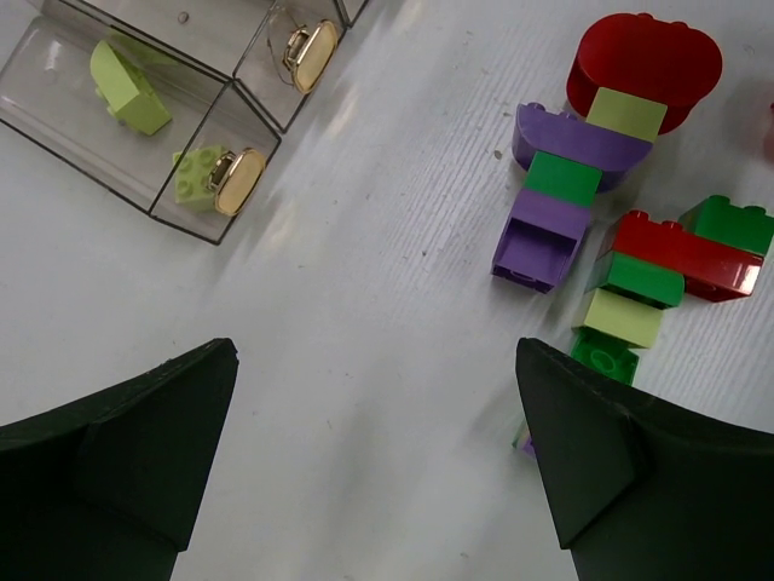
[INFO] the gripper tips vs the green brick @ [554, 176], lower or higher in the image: lower
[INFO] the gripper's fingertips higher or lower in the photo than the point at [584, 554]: higher
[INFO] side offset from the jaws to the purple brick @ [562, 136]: right by 86 mm
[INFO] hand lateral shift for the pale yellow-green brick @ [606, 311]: right by 107 mm
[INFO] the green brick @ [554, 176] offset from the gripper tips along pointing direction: 99 mm
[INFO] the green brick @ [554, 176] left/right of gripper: right
